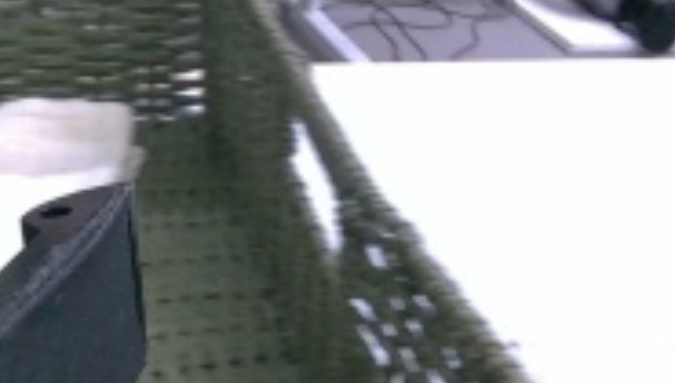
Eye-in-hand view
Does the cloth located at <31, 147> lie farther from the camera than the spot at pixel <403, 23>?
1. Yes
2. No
2.
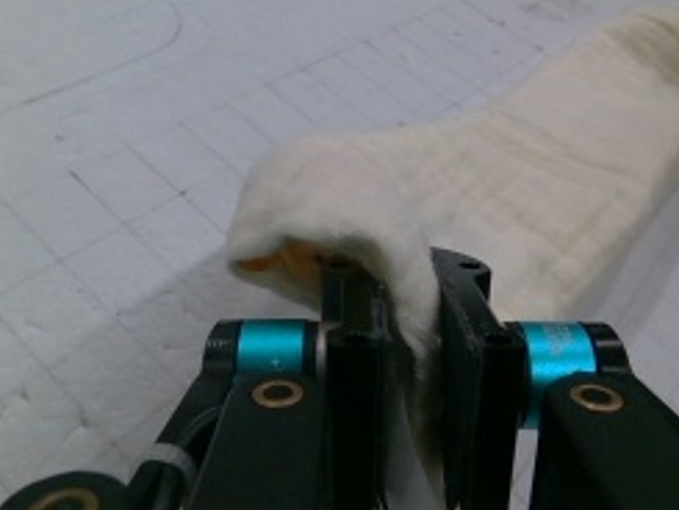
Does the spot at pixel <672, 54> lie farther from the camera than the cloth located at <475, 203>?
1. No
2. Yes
2.
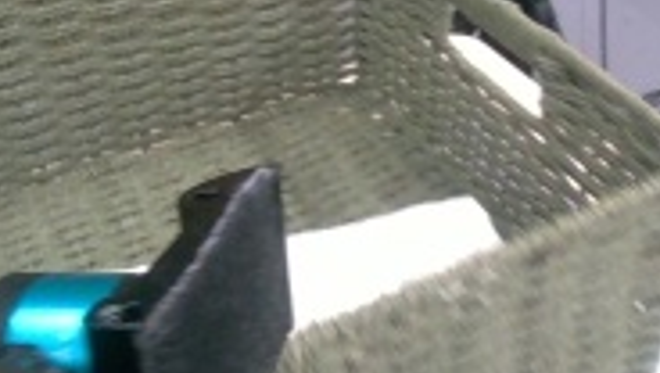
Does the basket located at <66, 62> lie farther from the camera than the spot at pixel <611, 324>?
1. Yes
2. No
1.
